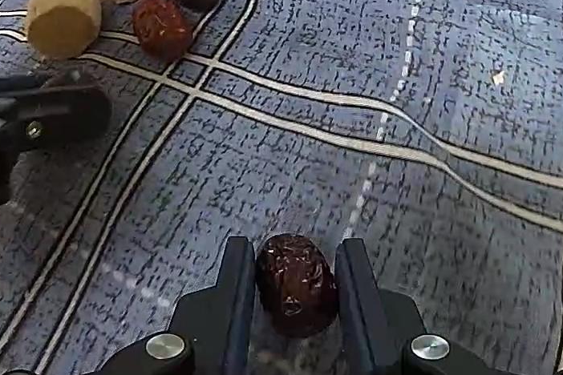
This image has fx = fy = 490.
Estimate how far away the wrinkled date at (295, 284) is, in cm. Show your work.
True size ~ 2.6 cm
Endpoints: (282, 233), (310, 336)
Size in the image = sqrt((310 - 282)**2 + (336 - 233)**2) = 107 px
Distance = focal length * true size / size in the image = 490 * 2.6 / 107 = 11.9 cm
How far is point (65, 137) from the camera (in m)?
0.145
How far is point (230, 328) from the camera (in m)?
0.085
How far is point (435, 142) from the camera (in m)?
0.151
